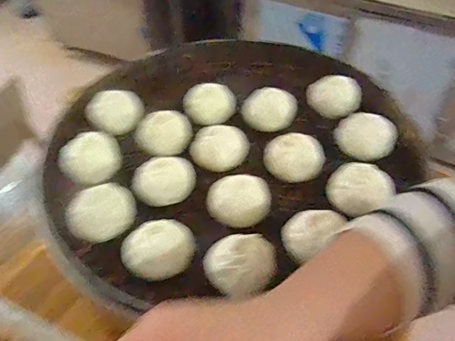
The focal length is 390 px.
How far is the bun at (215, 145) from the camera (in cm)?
51.7
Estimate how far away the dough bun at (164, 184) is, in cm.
48.3
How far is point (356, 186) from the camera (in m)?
0.43
